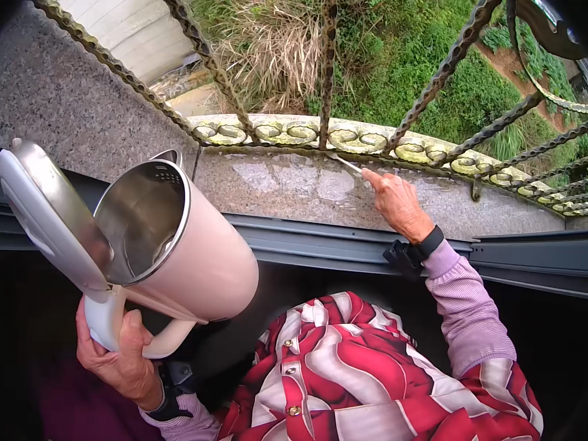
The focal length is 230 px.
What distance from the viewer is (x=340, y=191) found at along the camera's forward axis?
0.421m

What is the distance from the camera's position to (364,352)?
20.9cm

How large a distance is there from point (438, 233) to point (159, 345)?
1.315ft

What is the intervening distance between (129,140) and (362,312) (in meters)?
0.454

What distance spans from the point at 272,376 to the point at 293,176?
1.123 ft

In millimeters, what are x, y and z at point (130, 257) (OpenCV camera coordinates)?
(-193, 43, 212)

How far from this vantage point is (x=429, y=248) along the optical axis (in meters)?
0.277

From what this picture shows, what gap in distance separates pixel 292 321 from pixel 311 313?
0.039m

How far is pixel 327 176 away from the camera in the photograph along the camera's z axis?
0.425 metres

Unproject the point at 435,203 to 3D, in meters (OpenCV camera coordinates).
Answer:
(0.298, -0.038, 0.406)

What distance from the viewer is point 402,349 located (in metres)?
0.207

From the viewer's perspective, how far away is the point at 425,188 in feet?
1.347

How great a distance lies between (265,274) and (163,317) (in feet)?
3.613

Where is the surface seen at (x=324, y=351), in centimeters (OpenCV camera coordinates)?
(3.8, 15.7, 23.7)

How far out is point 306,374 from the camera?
200 millimetres

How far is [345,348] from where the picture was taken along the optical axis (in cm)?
22.7

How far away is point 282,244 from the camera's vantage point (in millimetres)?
380
